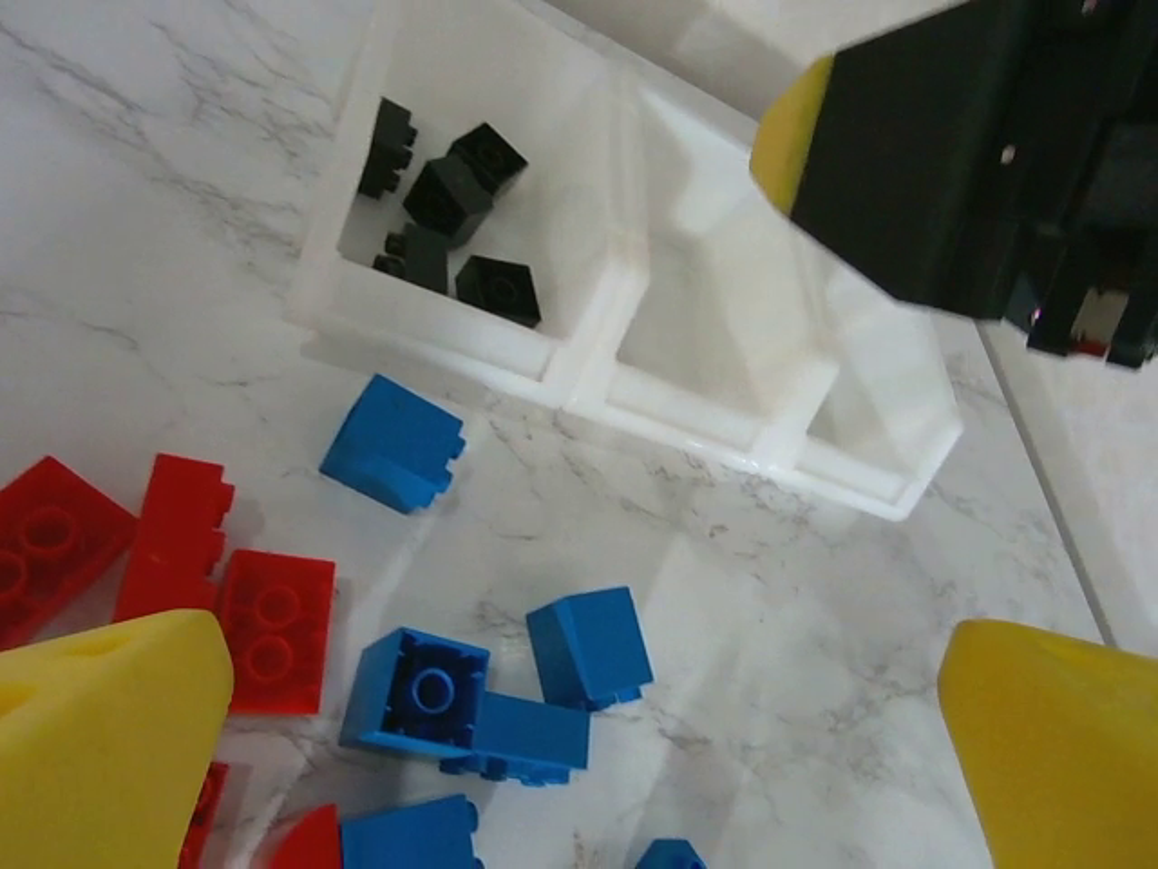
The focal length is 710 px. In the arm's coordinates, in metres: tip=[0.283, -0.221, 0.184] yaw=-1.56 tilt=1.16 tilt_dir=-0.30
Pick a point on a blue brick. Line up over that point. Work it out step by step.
Blue brick: pixel (417, 697)
Going straight down, the gripper lands at: (270, 764)
Gap right in the picture ≈ 0.029 m
Gap up in the picture ≈ 0.018 m
Picture right, in the arm's axes = (cos(yaw), sin(yaw)) = (cos(-1.56), sin(-1.56)) = (0.011, -1.000)
Picture up, in the arm's axes = (-sin(yaw), cos(yaw)) = (1.000, 0.011)
Move = gap right × picture right + gap up × picture up = 0.029 × (0.011, -1.000) + 0.018 × (1.000, 0.011) = (0.018, -0.029) m
Target = tip + move = (0.283, -0.221) + (0.018, -0.029) = (0.301, -0.250) m
Length of the move = √(0.018² + (-0.029)²) = 0.034 m
Lined up before the move (within 0.02 m)? 0.034 ≥ 0.02, so no
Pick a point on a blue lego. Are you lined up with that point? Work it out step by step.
Blue lego: pixel (395, 444)
Going straight down, the gripper lands at: (270, 764)
Gap right in the picture ≈ 0.012 m
Gap up in the picture ≈ 0.104 m
Picture right, in the arm's axes = (cos(yaw), sin(yaw)) = (cos(-1.56), sin(-1.56)) = (0.011, -1.000)
Picture up, in the arm's axes = (-sin(yaw), cos(yaw)) = (1.000, 0.011)
Move = gap right × picture right + gap up × picture up = 0.012 × (0.011, -1.000) + 0.104 × (1.000, 0.011) = (0.104, -0.011) m
Target = tip + move = (0.283, -0.221) + (0.104, -0.011) = (0.387, -0.232) m
Length of the move = √(0.104² + (-0.011)²) = 0.105 m
Lined up (within 0.02 m)? 0.105 ≥ 0.02, so no
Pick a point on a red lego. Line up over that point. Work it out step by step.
Red lego: pixel (275, 596)
Going straight down, the gripper lands at: (270, 764)
Gap right in the picture ≈ -0.014 m
Gap up in the picture ≈ 0.046 m
Picture right, in the arm's axes = (cos(yaw), sin(yaw)) = (cos(-1.56), sin(-1.56)) = (0.011, -1.000)
Picture up, in the arm's axes = (-sin(yaw), cos(yaw)) = (1.000, 0.011)
Move = gap right × picture right + gap up × picture up = -0.014 × (0.011, -1.000) + 0.046 × (1.000, 0.011) = (0.046, 0.015) m
Target = tip + move = (0.283, -0.221) + (0.046, 0.015) = (0.329, -0.206) m
Length of the move = √(0.046² + 0.015²) = 0.048 m
Lined up before the move (within 0.02 m)? 0.048 ≥ 0.02, so no
